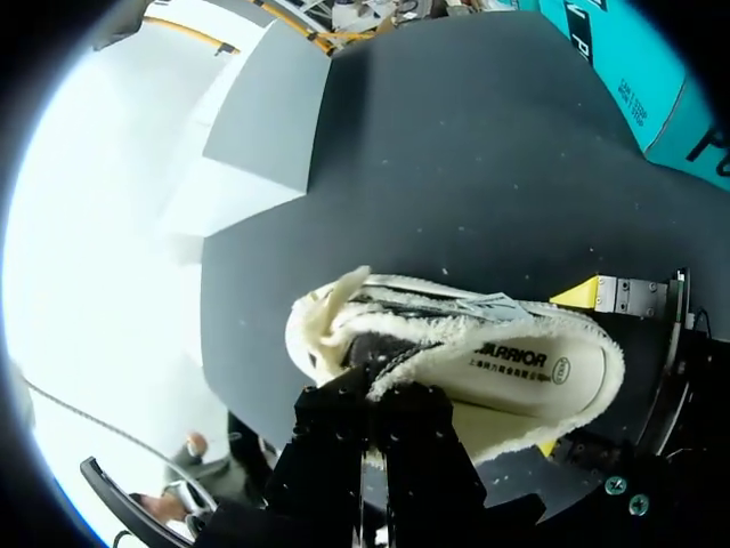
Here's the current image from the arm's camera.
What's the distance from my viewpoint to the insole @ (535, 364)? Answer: It's 12.0 centimeters away.
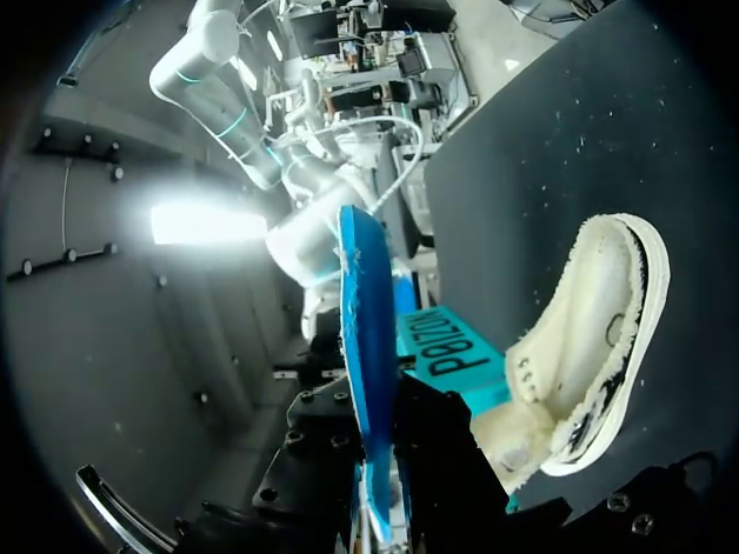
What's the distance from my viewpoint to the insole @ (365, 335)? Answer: It's 7.2 centimeters away.
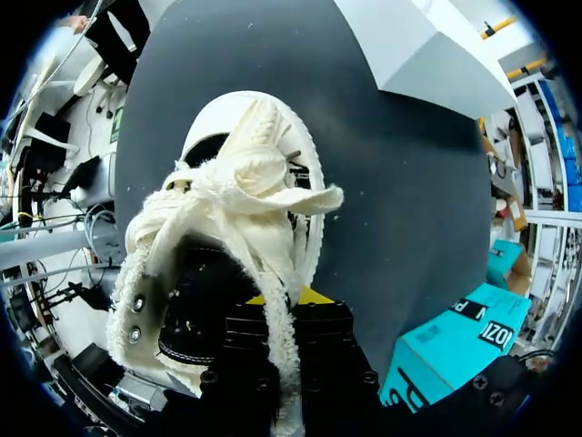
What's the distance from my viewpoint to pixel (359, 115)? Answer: It's 20.8 centimeters away.
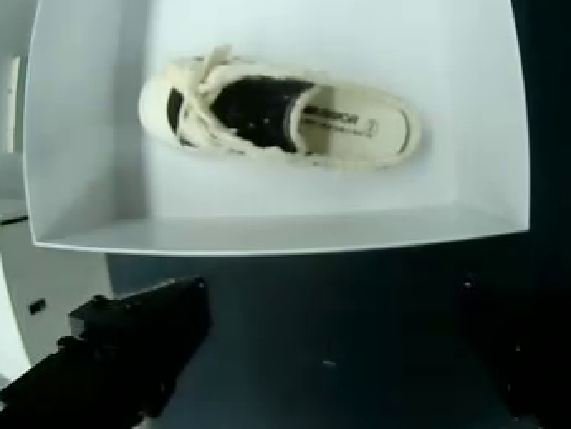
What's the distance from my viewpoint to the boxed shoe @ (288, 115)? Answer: It's 25.8 centimeters away.
